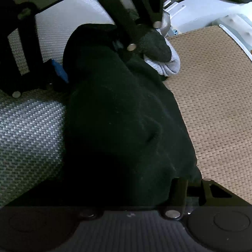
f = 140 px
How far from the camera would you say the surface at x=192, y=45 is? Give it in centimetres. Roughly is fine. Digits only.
47
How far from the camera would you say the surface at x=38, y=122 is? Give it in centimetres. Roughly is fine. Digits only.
10
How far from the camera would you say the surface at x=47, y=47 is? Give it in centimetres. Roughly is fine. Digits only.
13
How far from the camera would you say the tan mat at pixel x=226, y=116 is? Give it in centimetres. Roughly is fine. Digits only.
36
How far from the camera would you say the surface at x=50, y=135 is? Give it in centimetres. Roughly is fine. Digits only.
10
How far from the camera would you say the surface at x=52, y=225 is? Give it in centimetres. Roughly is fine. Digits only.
4
